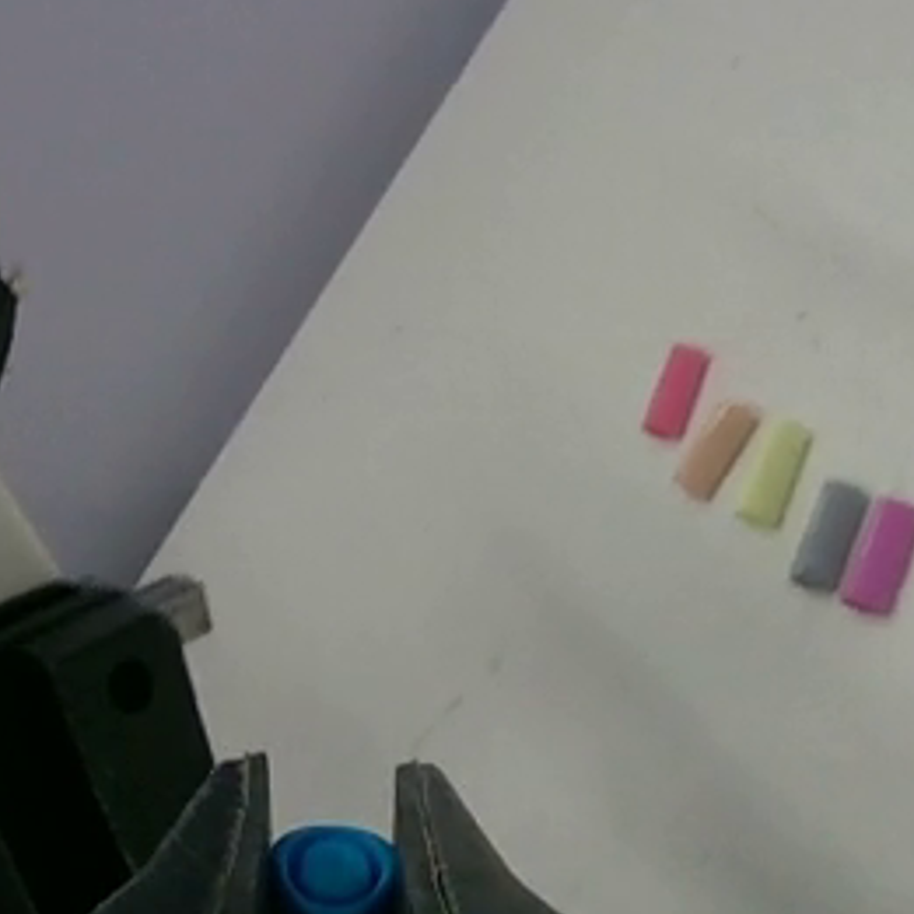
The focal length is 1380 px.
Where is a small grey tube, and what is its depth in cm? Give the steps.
Location: (824, 551)
Endpoints: (809, 586), (849, 485)
Size in pixels = √((849 - 809)² + (586 - 485)²) = 109 px
True size ≈ 3.0 cm
Depth = focal length · true size / size in pixels = 1380 · 3.0 / 109 = 38.0 cm
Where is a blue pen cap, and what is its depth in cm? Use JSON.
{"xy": [334, 880], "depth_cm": 12.6}
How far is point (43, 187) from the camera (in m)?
0.66
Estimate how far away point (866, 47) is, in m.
0.45
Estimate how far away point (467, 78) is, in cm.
64.5
